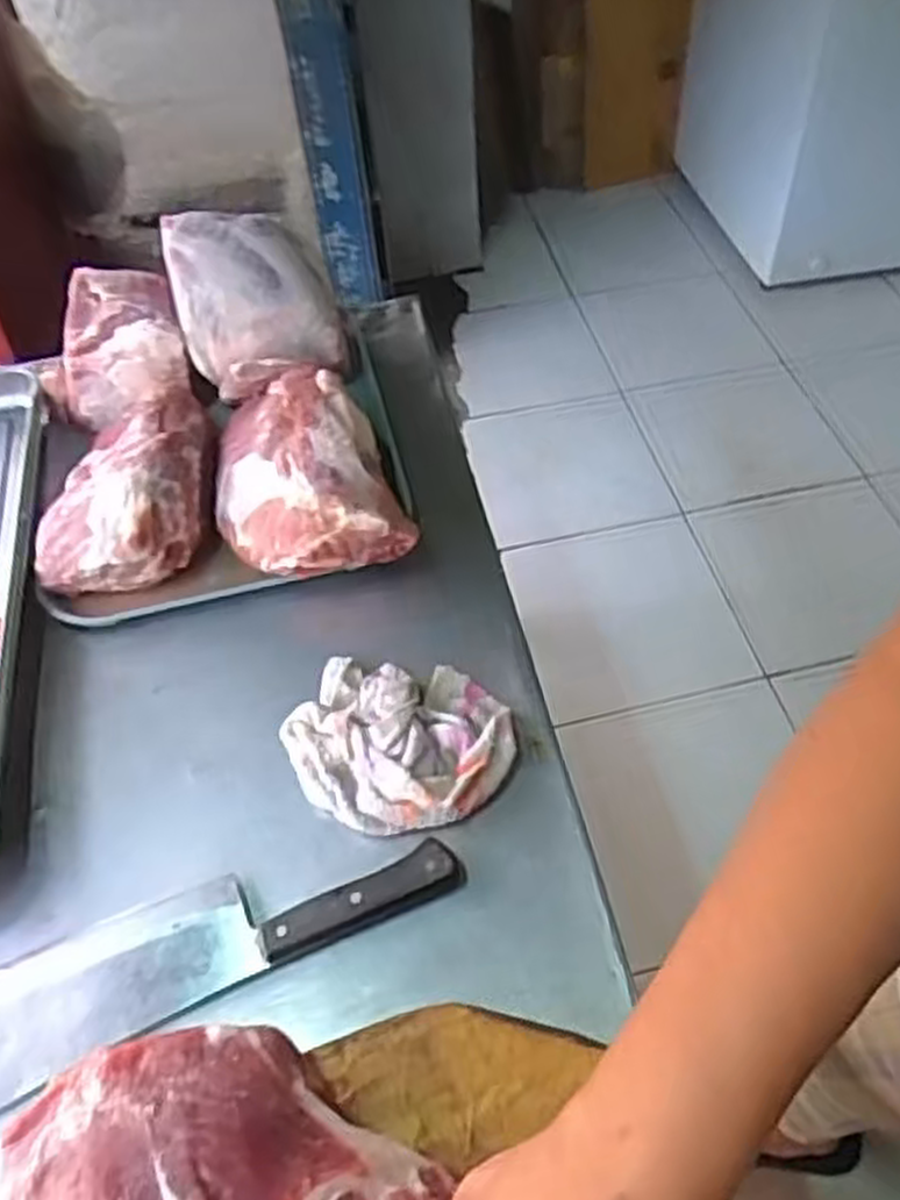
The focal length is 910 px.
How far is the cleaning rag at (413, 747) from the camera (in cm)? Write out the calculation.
Edges: (281, 743), (518, 744)
Real size ~ 18.5 cm
Size in pixels = sqrt((518 - 281)**2 + (744 - 743)**2) = 237 px
Distance = focal length * real size / size in pixels = 910 * 18.5 / 237 = 71.0 cm
